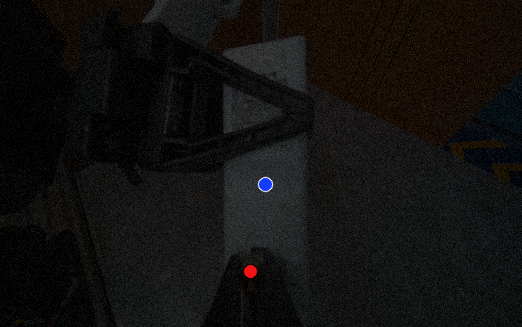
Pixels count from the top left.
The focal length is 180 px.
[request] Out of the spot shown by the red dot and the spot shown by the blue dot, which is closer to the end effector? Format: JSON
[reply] {"answer": "spot shown by the red dot"}
